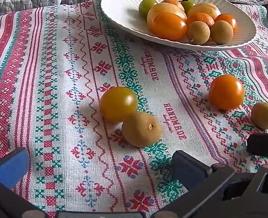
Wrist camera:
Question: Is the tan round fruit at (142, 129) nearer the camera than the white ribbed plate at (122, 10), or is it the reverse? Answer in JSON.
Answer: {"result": "tan round fruit"}

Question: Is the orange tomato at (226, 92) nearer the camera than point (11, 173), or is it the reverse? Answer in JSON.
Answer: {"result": "point (11, 173)"}

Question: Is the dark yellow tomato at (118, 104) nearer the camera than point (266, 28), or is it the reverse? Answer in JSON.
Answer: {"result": "dark yellow tomato at (118, 104)"}

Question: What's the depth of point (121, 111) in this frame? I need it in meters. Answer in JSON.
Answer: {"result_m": 0.173}

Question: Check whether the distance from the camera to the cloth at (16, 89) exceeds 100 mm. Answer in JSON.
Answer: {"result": true}

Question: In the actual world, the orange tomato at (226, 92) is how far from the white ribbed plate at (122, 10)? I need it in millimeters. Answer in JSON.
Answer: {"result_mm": 179}

